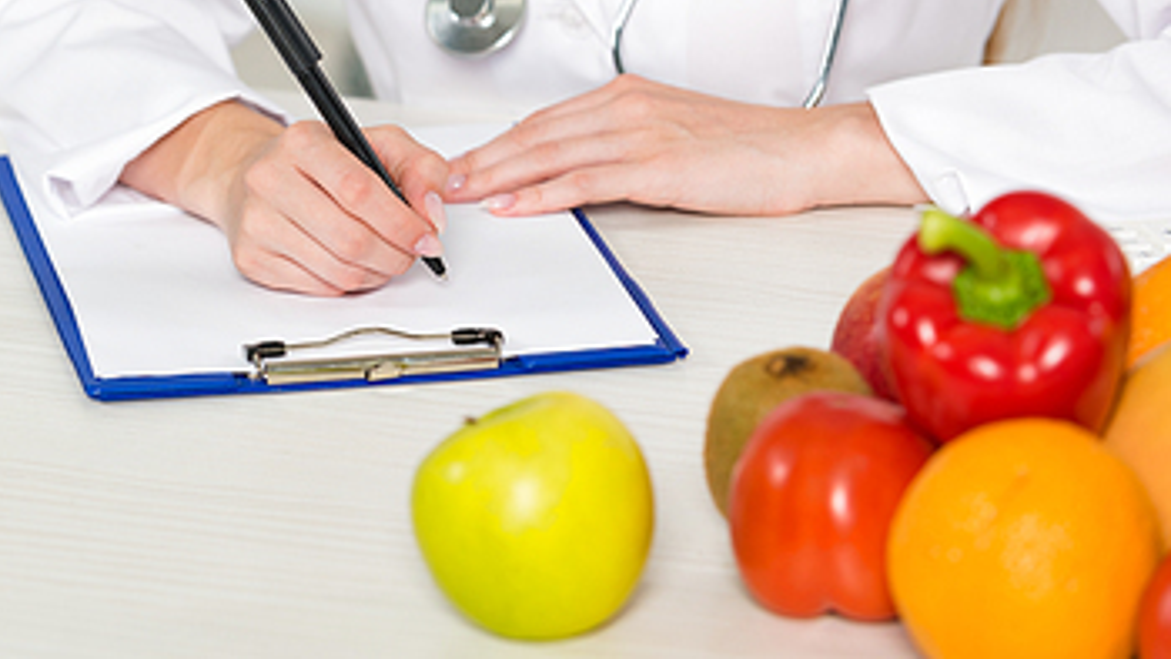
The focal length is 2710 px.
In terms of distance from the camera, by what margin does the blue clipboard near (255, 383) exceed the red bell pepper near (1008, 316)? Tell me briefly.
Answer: 8.3 inches behind.
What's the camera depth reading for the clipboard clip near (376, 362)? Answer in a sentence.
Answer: I'd estimate 39.5 inches.
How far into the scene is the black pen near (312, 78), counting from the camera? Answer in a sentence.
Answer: Its depth is about 44.1 inches.
